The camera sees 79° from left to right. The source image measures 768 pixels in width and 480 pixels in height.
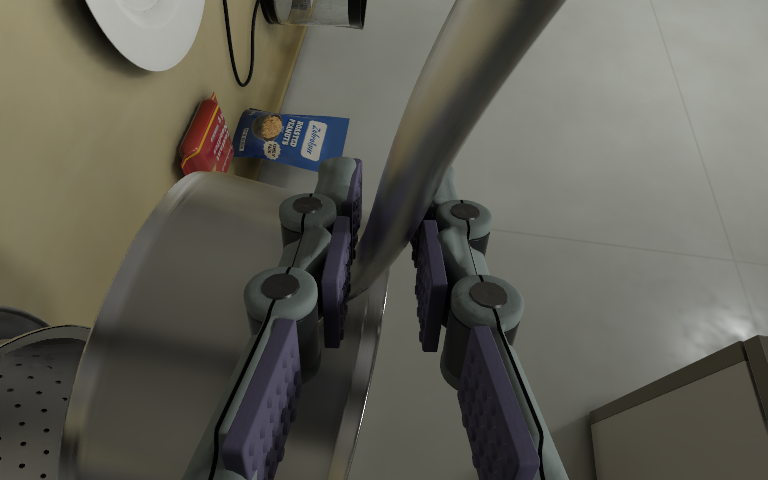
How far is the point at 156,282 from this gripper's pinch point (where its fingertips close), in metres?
0.082

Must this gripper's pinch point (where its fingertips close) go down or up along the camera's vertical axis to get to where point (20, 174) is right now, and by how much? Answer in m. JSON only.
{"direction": "up", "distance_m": 0.045}

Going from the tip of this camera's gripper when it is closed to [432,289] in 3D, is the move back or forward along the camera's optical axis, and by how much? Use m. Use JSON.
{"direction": "back", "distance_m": 0.039}

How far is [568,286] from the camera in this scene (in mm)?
793

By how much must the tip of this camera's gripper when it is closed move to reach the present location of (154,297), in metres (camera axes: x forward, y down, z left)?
(0.015, 0.025, 0.077)

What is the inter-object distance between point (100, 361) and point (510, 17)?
0.152m

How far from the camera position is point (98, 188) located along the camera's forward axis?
0.462 metres

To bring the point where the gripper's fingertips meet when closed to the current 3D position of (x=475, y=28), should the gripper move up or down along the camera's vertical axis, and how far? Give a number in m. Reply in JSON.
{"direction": "up", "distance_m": 0.026}

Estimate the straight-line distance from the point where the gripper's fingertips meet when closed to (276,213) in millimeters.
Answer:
68

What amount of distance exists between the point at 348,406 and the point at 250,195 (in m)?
0.096

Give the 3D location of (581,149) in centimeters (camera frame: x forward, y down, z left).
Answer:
(96.2, -18.6, -40.7)

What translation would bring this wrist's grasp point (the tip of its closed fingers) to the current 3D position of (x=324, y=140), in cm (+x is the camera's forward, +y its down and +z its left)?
(70.8, -17.4, 10.8)

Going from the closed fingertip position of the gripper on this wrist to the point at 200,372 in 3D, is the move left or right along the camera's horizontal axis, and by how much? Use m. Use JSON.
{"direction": "left", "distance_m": 0.060}

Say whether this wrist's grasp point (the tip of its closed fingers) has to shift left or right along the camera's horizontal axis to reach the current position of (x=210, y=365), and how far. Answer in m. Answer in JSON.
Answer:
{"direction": "left", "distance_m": 0.057}

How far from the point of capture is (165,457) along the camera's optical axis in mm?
151

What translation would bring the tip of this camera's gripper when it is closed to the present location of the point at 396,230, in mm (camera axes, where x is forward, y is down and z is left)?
(-26, 4, -3)

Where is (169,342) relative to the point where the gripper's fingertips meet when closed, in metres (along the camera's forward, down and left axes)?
(0.012, 0.040, 0.070)

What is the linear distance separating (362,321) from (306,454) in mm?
47

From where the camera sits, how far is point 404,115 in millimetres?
98

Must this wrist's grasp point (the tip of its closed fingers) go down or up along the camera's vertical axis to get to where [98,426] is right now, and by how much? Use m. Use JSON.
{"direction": "down", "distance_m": 0.065}
